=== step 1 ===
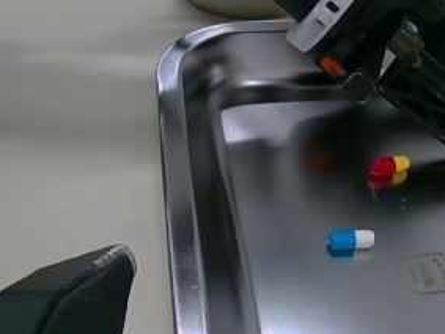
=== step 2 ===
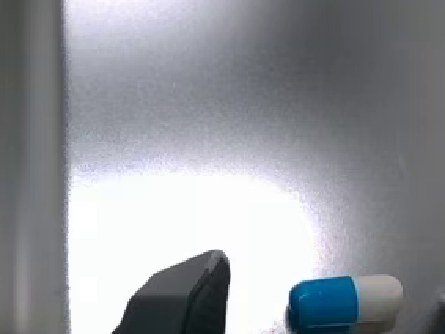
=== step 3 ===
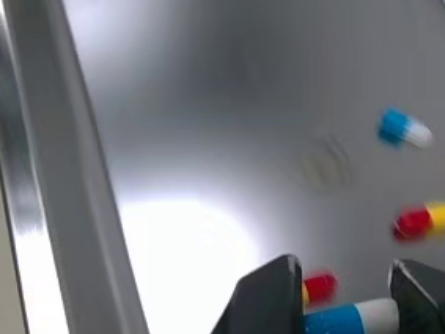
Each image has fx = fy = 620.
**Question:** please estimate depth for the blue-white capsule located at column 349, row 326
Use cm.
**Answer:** Approximately 8.9 cm.

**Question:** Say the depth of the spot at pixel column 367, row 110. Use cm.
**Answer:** Approximately 22.6 cm.

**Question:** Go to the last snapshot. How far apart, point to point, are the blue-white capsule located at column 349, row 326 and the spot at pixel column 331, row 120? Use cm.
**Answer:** Approximately 14.2 cm.

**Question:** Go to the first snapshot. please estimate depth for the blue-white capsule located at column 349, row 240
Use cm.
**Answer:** Approximately 23.3 cm.

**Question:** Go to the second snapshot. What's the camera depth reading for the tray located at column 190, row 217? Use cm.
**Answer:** Approximately 10.5 cm.

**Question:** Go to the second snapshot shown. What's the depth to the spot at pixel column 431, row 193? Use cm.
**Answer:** Approximately 10.7 cm.

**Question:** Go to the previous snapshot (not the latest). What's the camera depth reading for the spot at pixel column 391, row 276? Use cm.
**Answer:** Approximately 9.8 cm.

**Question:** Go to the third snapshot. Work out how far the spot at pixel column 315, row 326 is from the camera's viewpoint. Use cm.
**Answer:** Approximately 8.8 cm.

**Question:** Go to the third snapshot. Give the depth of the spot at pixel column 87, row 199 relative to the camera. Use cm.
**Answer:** Approximately 19.3 cm.

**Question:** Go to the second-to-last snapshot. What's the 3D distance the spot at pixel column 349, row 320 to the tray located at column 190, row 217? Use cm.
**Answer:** Approximately 3.2 cm.

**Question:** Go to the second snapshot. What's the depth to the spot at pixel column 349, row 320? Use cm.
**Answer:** Approximately 9.3 cm.

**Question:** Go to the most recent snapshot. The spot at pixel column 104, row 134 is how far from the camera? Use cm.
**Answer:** Approximately 21.6 cm.

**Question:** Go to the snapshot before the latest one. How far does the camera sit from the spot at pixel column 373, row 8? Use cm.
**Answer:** Approximately 13.0 cm.

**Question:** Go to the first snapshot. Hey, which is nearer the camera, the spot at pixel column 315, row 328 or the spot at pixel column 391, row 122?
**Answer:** The spot at pixel column 315, row 328.

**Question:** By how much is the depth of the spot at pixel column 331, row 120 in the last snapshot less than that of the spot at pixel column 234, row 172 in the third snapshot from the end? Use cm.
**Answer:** 4.8 cm.

